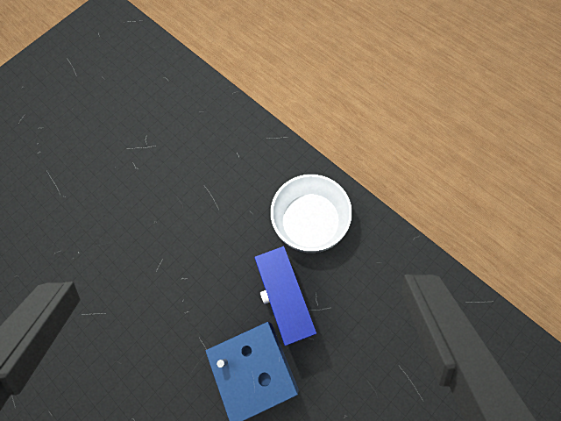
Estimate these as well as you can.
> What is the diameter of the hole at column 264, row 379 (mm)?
Approx. 13 mm.
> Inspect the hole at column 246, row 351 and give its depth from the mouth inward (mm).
Approx. 13 mm.
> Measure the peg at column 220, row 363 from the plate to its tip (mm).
Approx. 18 mm.
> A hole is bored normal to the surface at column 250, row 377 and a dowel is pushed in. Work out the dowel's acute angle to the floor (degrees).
Approx. 90 deg.
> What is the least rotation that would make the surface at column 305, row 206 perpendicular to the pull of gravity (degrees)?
Approx. 0 deg.
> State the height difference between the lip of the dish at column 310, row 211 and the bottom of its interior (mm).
Approx. 32 mm.
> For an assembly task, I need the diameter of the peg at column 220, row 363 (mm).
Approx. 7 mm.
